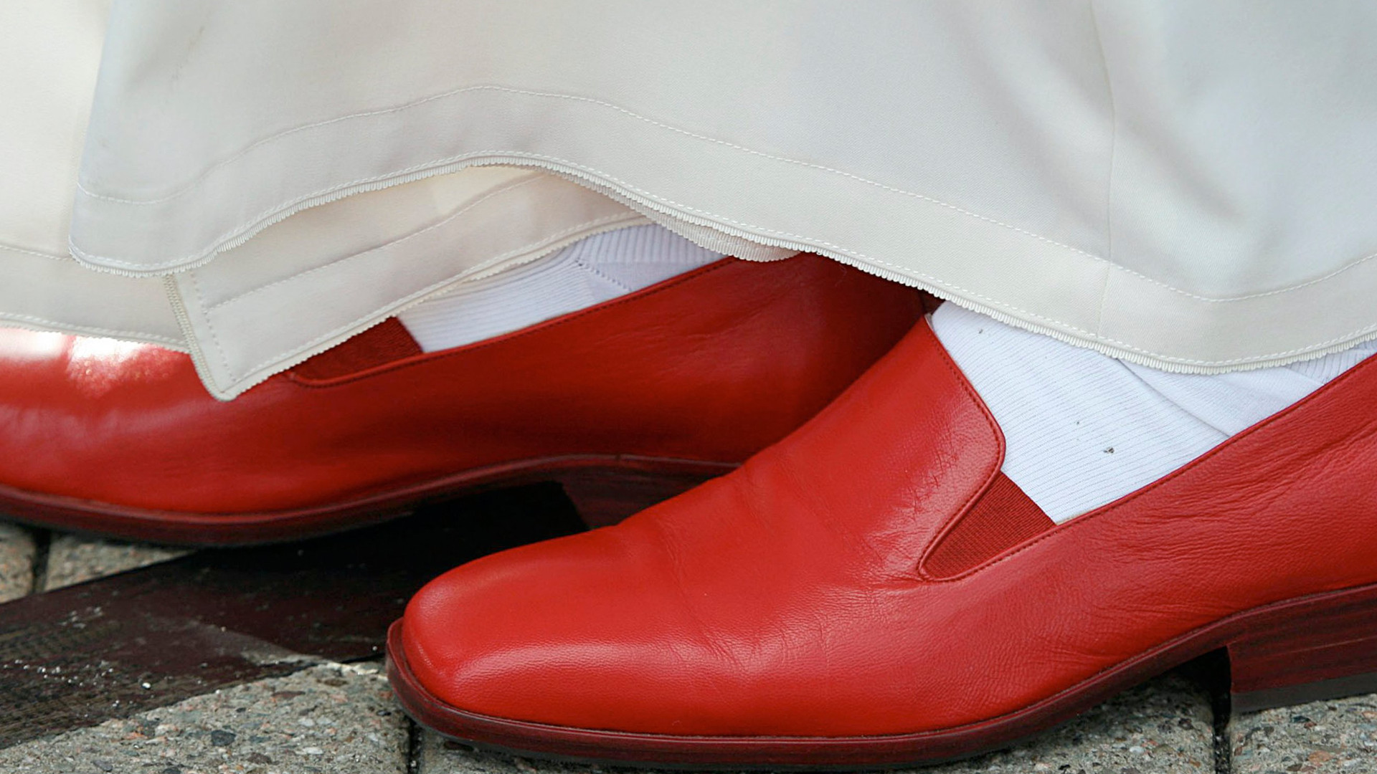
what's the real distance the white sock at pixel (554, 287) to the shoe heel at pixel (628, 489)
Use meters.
around 0.065m

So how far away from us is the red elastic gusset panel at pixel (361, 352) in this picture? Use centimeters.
around 50.2cm

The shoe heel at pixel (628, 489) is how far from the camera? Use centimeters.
around 53.2cm

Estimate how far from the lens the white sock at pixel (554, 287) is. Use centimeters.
around 50.0cm

